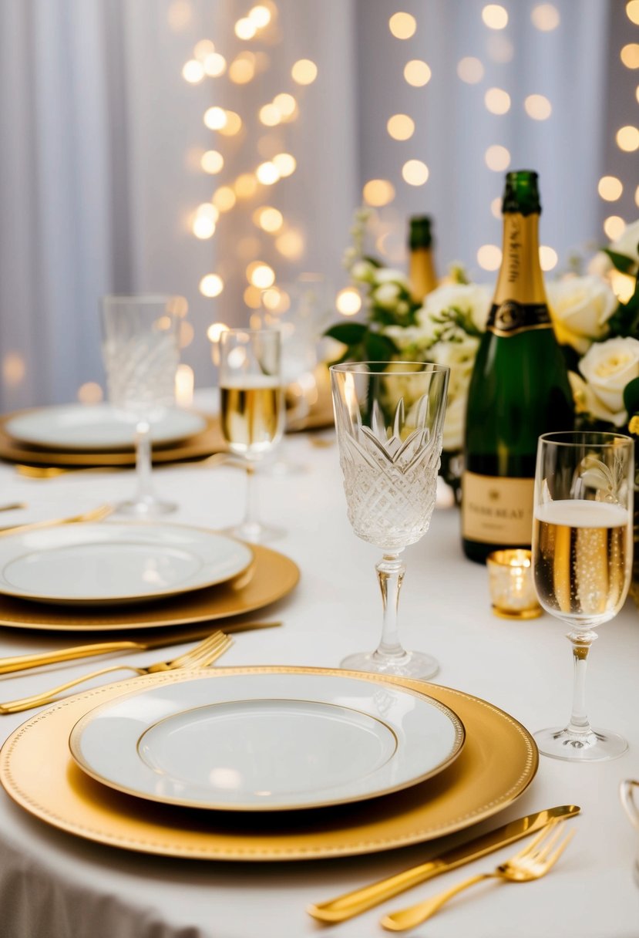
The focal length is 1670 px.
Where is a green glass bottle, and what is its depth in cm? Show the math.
Location: (512, 386)
Edge pixels: (485, 561), (533, 173)
Size in pixels = sqrt((533 - 485)^2 + (561 - 173)^2) = 391 px
Actual size: about 34.0 cm
Distance = focal length * actual size / size in pixels = 1670 * 34.0 / 391 = 145.2 cm
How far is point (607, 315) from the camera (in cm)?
141.3
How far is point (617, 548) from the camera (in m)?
1.006
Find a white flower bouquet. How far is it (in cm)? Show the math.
Location: (466, 317)
Edge pixels: (334, 325), (638, 345)
Size in pixels = sqrt((638 - 334)^2 + (345 - 325)^2) = 305 px
Actual size: about 28.0 cm
Distance = focal length * actual size / size in pixels = 1670 * 28.0 / 305 = 153.3 cm
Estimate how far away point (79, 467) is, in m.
1.866
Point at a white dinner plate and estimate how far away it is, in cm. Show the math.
Location: (266, 741)
Edge pixels: (69, 743), (463, 735)
Size in pixels = sqrt((463 - 69)^2 + (743 - 735)^2) = 394 px
Actual size: about 22.9 cm
Distance = focal length * actual size / size in pixels = 1670 * 22.9 / 394 = 97.1 cm
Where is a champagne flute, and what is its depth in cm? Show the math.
Location: (583, 560)
Edge pixels: (580, 760), (586, 433)
Size in pixels = sqrt((586 - 580)^2 + (760 - 433)^2) = 327 px
Actual size: about 20.0 cm
Distance = focal length * actual size / size in pixels = 1670 * 20.0 / 327 = 102.1 cm
